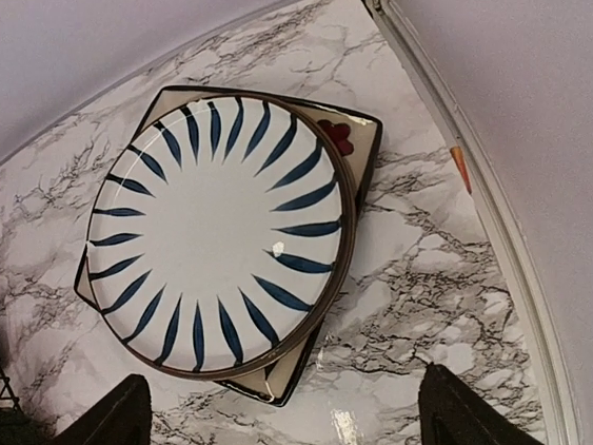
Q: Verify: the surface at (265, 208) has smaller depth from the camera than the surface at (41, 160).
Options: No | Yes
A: Yes
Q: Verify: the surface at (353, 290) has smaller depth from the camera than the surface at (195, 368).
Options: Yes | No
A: No
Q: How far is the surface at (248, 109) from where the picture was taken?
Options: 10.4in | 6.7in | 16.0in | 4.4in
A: 10.4in
